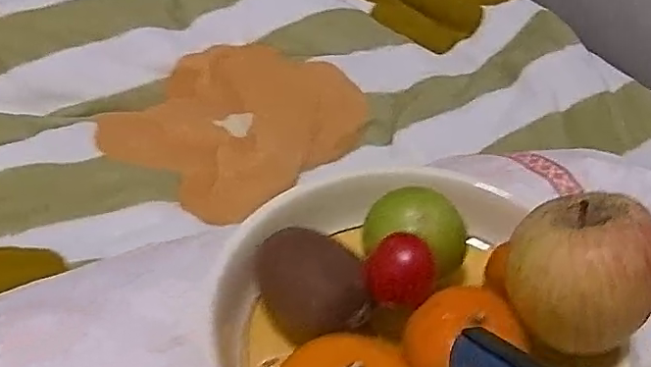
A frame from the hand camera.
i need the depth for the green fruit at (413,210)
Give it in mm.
approx. 334 mm
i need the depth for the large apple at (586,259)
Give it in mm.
approx. 258 mm
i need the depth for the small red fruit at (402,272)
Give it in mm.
approx. 304 mm
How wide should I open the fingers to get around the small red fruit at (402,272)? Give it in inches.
approx. 1.3 in
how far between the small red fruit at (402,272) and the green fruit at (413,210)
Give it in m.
approx. 0.041 m
